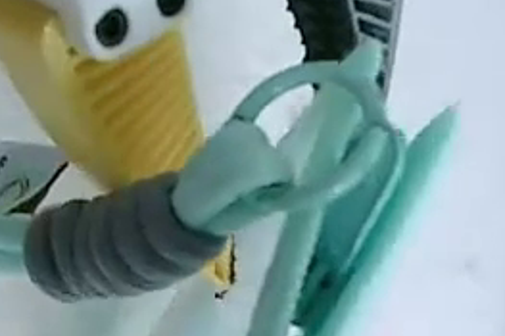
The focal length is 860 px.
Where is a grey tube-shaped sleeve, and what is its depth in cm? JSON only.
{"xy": [120, 242], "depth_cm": 12.5}
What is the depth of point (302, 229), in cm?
12.8
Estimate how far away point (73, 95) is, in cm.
12.3
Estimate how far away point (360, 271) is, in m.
0.14
